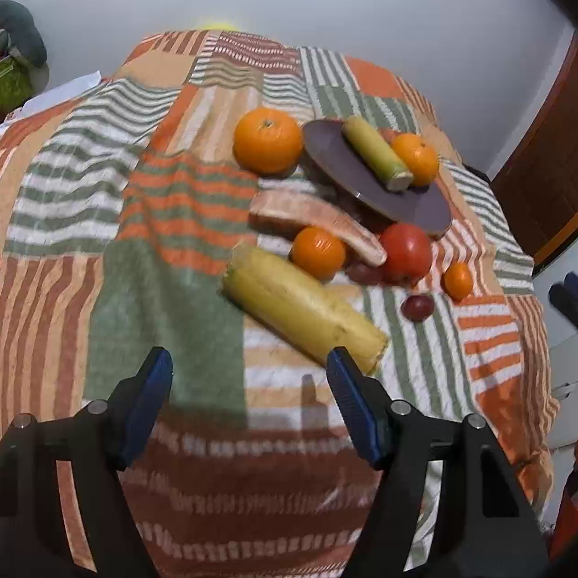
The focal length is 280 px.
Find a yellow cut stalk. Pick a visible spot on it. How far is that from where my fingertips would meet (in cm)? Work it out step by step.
Where the fingertips would meet: pixel (250, 352), depth ≈ 13.1 cm
Yellow cut stalk: pixel (265, 284), depth ≈ 15.6 cm
Ahead = object depth − fingertip depth = 15.6 − 13.1 = 2.5 cm
Right of the fingertips ≈ 0.9 cm
Down from the fingertips ≈ -3.2 cm
Total distance = √(ahead² + right² + down²) = √(2.5² + 0.9² + (-3.2)²) = 4.2 cm
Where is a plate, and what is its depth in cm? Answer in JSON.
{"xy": [422, 206], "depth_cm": 26.2}
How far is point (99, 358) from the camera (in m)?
0.135
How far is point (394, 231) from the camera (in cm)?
18.8
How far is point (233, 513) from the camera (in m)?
0.092
